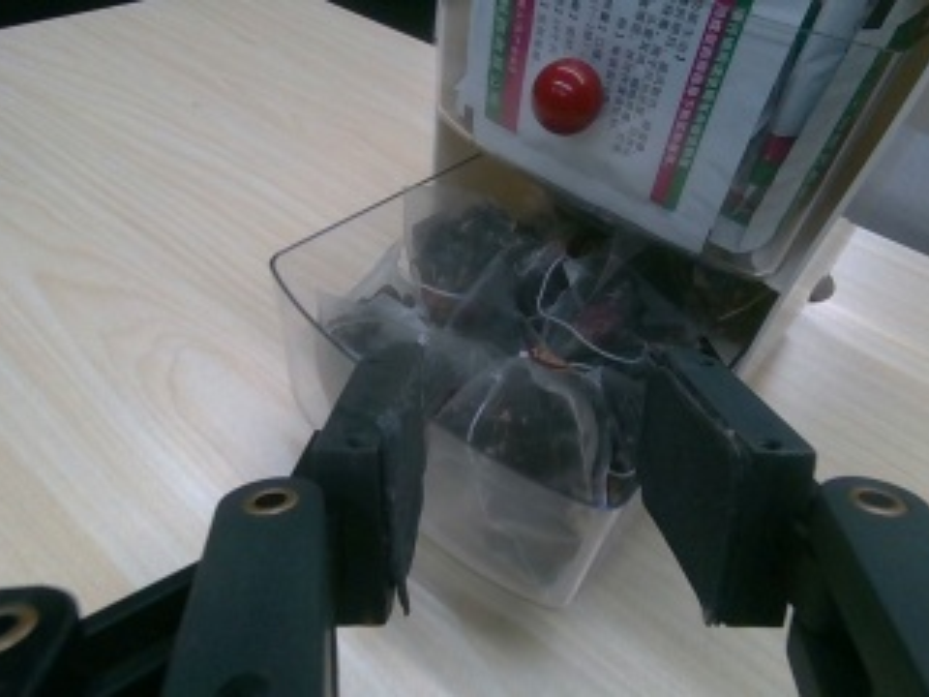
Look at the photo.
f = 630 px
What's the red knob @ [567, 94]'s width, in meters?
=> About 0.016 meters, judging by the image.
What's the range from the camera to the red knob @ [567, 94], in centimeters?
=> It's about 14.7 centimeters away.
